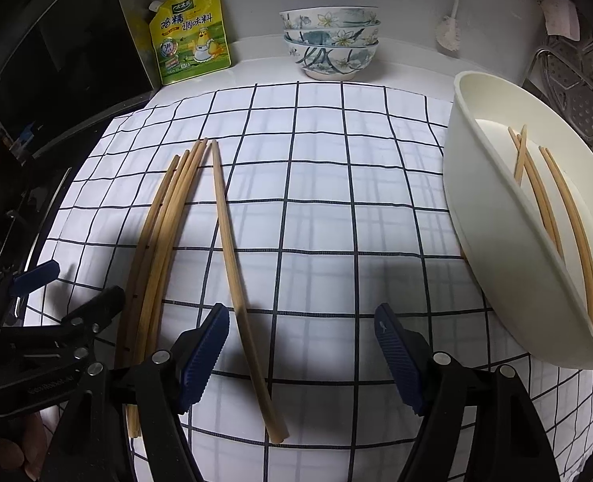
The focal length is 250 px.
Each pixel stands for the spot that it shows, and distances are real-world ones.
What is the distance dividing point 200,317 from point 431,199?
0.612ft

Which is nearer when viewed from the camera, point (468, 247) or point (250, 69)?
point (468, 247)

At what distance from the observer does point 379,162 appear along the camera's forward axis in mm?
189

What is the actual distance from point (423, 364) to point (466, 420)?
3.91 inches

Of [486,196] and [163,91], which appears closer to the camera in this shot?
[486,196]

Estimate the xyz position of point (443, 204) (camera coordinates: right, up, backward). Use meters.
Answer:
(0.116, 0.030, -0.168)

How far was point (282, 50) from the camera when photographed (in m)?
0.31

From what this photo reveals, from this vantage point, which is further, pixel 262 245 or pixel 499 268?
pixel 262 245

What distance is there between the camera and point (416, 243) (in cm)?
15.4

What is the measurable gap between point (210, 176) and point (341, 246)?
0.400 ft

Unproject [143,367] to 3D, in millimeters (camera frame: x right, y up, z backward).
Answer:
(-52, -42, -63)

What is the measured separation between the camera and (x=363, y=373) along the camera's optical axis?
0.389ft

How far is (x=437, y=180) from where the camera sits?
18.0 cm

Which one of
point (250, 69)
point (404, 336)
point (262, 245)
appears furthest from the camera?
point (250, 69)

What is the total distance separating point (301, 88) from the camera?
0.754 ft

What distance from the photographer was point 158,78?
0.30 metres

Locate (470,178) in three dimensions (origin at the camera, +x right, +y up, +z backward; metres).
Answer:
(0.099, 0.037, -0.112)

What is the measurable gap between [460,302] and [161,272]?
205mm

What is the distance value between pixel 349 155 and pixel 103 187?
0.25 m

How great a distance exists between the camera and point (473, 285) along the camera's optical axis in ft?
0.45

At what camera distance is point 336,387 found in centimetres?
11.6

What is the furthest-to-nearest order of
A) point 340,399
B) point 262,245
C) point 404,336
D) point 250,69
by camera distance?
point 250,69
point 262,245
point 340,399
point 404,336

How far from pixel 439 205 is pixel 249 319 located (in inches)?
6.35
